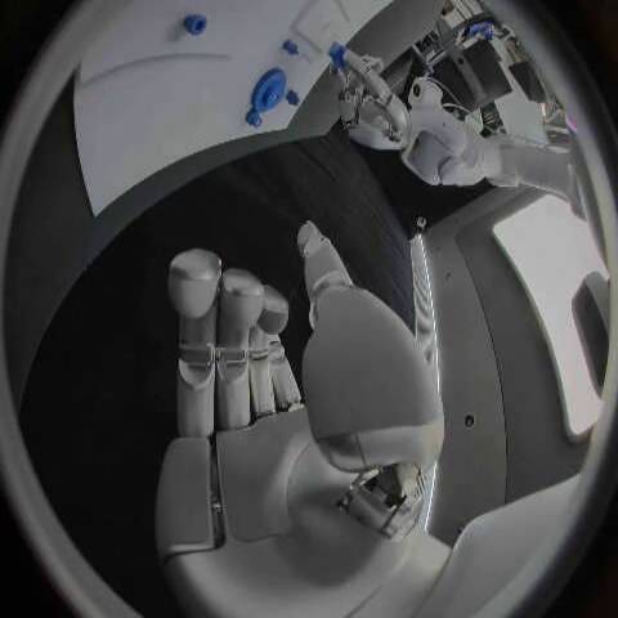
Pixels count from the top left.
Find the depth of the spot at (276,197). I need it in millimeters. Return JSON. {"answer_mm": 840}
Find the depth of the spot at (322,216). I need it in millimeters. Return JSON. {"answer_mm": 1067}
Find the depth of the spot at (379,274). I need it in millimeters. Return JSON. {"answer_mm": 1377}
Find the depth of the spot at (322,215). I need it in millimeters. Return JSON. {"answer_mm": 1072}
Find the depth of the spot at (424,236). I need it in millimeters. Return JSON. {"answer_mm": 2554}
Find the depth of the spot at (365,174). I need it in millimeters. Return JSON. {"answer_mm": 2124}
